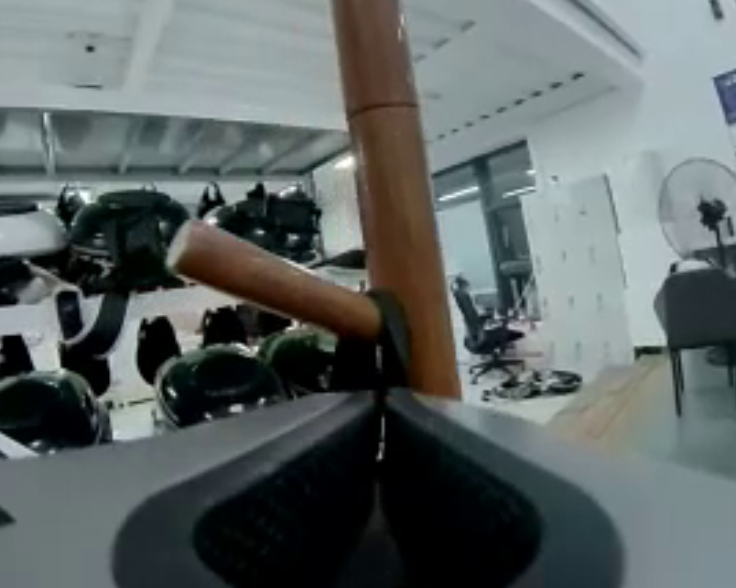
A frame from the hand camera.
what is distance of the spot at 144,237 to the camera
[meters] 0.758
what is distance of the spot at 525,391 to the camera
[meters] 3.672
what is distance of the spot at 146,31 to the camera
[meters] 1.649
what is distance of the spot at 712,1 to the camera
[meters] 2.378
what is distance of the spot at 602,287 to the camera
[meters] 3.477
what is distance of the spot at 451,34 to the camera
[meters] 2.543
